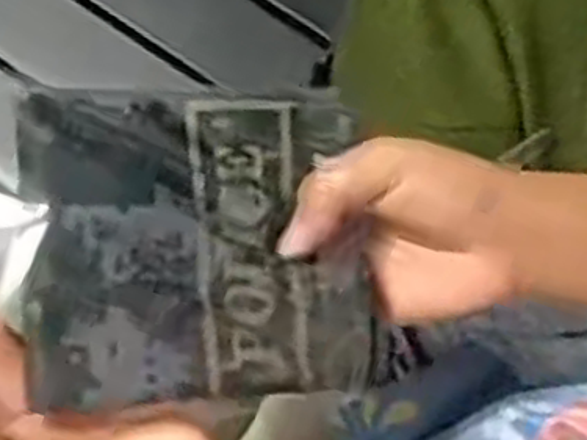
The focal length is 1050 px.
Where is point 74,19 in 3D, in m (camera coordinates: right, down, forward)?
(-0.126, -0.116, 0.599)

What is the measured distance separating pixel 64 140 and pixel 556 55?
237 millimetres

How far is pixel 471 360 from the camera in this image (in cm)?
52.7

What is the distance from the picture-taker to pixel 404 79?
1.700ft

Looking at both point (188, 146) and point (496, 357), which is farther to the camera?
point (496, 357)

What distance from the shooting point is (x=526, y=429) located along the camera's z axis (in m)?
0.496

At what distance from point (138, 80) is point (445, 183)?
0.250 metres

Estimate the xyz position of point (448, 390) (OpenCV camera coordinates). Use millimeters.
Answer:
(76, 84, 523)

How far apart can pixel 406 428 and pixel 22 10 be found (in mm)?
318

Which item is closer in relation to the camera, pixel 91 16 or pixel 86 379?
pixel 86 379

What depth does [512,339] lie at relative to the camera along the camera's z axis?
0.528 meters

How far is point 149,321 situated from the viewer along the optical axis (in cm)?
37.9

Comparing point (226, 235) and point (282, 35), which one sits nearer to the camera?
point (226, 235)

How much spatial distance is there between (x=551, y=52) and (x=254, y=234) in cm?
18.8

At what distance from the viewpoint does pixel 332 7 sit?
60.1cm

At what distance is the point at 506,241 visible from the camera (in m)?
0.396

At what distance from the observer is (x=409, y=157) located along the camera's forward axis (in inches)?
15.62

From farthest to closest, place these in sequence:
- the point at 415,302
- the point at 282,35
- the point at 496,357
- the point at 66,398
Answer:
the point at 282,35 → the point at 496,357 → the point at 415,302 → the point at 66,398

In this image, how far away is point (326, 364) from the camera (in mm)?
393

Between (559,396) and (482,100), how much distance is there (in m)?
0.143

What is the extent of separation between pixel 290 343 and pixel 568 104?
0.196m

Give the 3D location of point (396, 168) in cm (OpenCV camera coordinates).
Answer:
(3.8, -1.9, 39.2)

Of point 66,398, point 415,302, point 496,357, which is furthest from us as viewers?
point 496,357
